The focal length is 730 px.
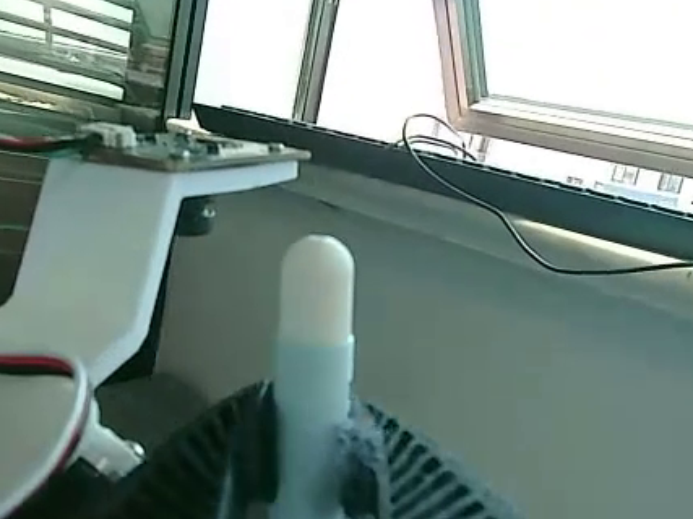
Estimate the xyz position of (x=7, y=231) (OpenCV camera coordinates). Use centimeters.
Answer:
(-32.2, -2.7, 70.0)

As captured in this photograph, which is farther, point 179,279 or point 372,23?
point 372,23

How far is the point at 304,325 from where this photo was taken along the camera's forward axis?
12.1cm

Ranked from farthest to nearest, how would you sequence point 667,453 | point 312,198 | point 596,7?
point 596,7
point 312,198
point 667,453

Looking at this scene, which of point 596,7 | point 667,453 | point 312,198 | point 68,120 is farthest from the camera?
point 596,7

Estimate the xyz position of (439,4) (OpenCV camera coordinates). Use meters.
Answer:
(0.124, -0.341, 0.983)

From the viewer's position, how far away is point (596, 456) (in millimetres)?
473

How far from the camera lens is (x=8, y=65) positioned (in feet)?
2.212

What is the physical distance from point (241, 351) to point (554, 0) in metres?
0.585

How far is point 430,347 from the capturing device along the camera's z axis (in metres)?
0.564

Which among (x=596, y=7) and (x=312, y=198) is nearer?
(x=312, y=198)

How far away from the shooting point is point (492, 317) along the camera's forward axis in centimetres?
52.4

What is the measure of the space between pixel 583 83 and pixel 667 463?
1.952 ft

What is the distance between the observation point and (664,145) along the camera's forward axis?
86.1cm

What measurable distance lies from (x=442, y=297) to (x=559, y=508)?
0.552ft

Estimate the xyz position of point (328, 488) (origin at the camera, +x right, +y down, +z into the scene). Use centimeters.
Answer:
(-0.3, 4.0, 12.6)

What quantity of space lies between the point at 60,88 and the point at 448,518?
707 millimetres

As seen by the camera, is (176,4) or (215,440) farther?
(176,4)

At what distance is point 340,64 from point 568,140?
0.311 metres

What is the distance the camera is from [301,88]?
3.017 feet

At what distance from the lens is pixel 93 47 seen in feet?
2.379

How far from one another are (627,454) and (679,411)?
0.150ft

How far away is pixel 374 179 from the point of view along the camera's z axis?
1.799 feet
